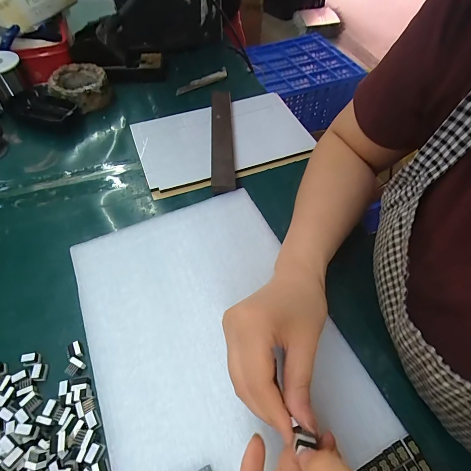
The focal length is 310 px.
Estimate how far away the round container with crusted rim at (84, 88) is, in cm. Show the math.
Edges: (47, 88), (111, 88)
Physical size ≈ 10.3 cm
Apparent size = 111 − 47 = 64 px
Distance from the camera = focal length × physical size ÷ apparent size = 310 × 10.3 ÷ 64 = 49.9 cm
